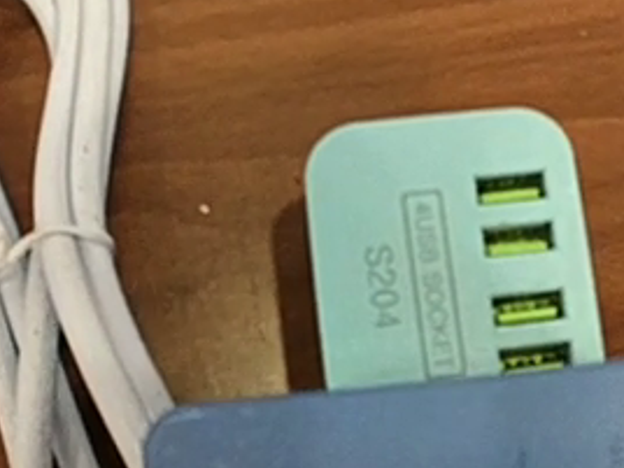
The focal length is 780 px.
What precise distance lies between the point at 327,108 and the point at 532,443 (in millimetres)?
129

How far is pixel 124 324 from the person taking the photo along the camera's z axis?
0.145 metres

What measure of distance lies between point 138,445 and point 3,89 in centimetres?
9.7

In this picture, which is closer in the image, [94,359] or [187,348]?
[94,359]

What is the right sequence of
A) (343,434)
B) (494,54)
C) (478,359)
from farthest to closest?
(494,54)
(478,359)
(343,434)

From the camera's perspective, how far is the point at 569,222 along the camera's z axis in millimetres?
130

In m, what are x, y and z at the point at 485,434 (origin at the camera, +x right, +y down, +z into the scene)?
(0.015, 0.018, 0.068)

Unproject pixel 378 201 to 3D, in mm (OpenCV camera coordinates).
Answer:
(12, -6, 138)

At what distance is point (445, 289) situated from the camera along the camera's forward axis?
0.132 meters

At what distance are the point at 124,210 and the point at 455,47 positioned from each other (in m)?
0.091

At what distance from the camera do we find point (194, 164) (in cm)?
17.8

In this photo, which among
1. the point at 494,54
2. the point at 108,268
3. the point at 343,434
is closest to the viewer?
the point at 343,434

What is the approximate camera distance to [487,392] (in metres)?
0.068

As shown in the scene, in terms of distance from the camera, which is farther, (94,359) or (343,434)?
(94,359)

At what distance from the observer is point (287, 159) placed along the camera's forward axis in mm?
181

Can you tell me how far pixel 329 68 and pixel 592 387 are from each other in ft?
0.441

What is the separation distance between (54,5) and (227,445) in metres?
0.137

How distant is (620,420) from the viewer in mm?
66

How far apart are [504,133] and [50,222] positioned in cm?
8.6

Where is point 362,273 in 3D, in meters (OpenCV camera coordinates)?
(0.009, 0.007, 0.136)

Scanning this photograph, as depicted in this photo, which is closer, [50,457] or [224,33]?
[50,457]

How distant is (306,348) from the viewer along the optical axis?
16.9cm

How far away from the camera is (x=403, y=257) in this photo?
135 mm
